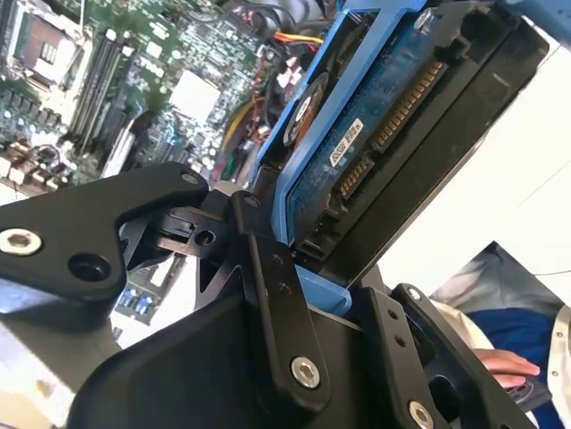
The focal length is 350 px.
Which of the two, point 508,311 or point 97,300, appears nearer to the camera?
point 97,300

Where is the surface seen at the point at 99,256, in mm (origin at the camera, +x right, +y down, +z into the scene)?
(-37, 9, 70)

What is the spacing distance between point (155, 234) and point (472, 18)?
0.098m

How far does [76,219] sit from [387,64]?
0.299ft

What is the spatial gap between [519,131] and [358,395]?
485 mm

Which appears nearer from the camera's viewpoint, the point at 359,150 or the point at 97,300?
the point at 97,300

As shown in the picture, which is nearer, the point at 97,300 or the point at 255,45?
the point at 97,300

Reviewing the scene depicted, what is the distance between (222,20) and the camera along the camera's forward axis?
0.368 meters

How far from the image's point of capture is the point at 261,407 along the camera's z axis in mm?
63

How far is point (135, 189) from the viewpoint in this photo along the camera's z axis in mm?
91

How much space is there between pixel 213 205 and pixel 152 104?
0.350 meters

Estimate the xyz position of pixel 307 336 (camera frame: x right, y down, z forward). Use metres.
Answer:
(0.005, 0.026, 0.074)

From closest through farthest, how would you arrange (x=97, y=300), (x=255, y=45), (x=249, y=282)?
(x=97, y=300)
(x=249, y=282)
(x=255, y=45)

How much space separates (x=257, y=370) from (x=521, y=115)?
1.628 ft

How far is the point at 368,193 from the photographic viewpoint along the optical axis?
10.0cm

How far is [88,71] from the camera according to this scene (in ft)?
1.298

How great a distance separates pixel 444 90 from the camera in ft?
0.284

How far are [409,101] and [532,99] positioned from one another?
440 mm

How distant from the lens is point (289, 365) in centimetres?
6.5

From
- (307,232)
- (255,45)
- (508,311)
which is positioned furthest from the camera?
(508,311)

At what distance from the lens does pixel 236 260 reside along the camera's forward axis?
0.316ft

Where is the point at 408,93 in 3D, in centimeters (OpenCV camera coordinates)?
(3.2, -3.1, 9.1)

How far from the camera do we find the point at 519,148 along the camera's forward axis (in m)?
0.456
